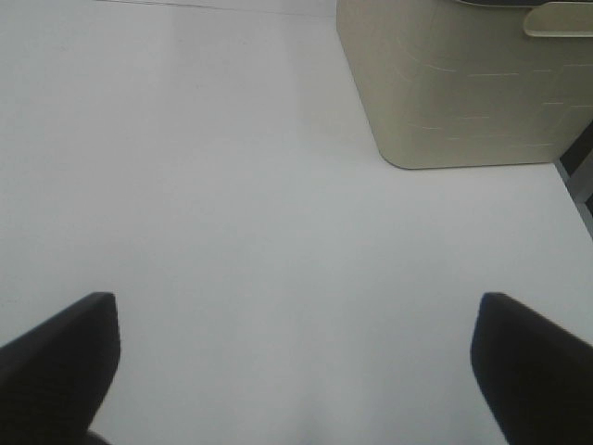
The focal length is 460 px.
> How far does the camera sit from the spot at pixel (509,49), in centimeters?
37.6 centimeters.
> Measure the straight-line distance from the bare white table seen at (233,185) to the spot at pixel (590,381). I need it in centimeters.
40.1 centimeters.
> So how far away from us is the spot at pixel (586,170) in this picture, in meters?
0.506 meters.
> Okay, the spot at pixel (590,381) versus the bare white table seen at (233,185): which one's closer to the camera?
The spot at pixel (590,381).
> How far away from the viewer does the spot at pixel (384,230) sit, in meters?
0.438 meters.
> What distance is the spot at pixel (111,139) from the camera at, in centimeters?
48.9 centimeters.
